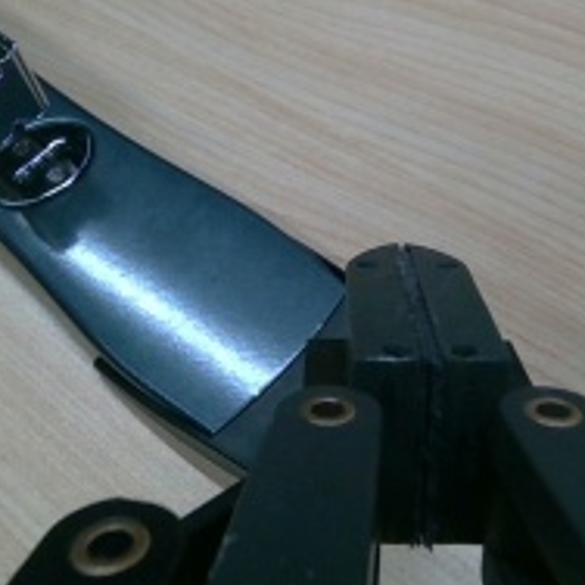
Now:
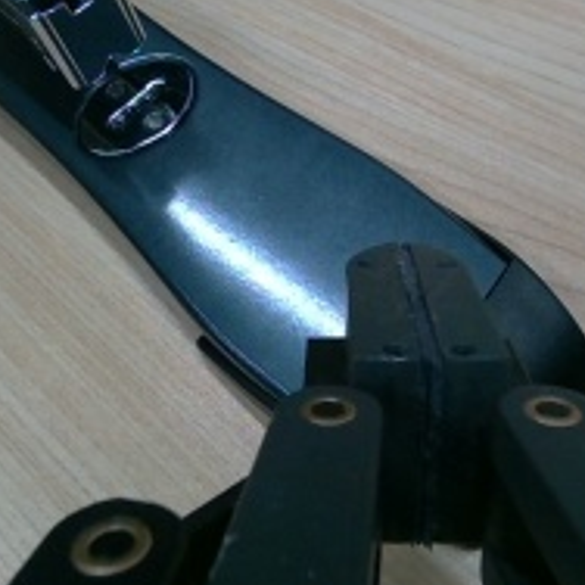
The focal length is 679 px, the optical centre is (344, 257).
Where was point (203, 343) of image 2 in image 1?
[100, 364]
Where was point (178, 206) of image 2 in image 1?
[77, 247]
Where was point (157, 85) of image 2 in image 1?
[58, 144]
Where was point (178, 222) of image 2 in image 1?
[77, 261]
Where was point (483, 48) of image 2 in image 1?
[342, 113]
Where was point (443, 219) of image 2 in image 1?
[299, 254]
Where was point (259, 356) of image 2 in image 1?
[145, 370]
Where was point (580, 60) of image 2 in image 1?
[419, 123]
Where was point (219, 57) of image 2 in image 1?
[116, 120]
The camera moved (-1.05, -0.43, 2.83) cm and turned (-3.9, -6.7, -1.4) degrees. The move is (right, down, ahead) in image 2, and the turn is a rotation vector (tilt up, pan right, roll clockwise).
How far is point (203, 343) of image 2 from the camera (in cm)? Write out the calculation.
Match in image 1: (100, 364)
Lens distortion: small
Without the rotation = (100, 364) rotated by (3.9, 6.7, 1.4) degrees = (186, 309)
Parallax in y = 309 - 343 = -34 px
Pixels from centre = 309 - 257 = 52 px
Depth = (focal length * move down - pixels from centre * move ahead) / parallax = (679 * (-0.43) - 52 * 2.83) / (-34) = (-291.97 - 147.16) / (-34) = -439.13 / (-34) = 12.9 cm
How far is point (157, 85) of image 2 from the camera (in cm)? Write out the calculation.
Match in image 1: (58, 144)
Lens distortion: small
Without the rotation = (58, 144) rotated by (3.9, 6.7, 1.4) degrees = (148, 96)
Parallax in y = 96 - 85 = 11 px
Pixels from centre = 96 - 257 = -161 px
Depth = (focal length * move down - pixels from centre * move ahead) / parallax = (679 * (-0.43) - (-161) * 2.83) / 11 = (-291.97 - (-455.63)) / 11 = 163.66 / 11 = 14.9 cm
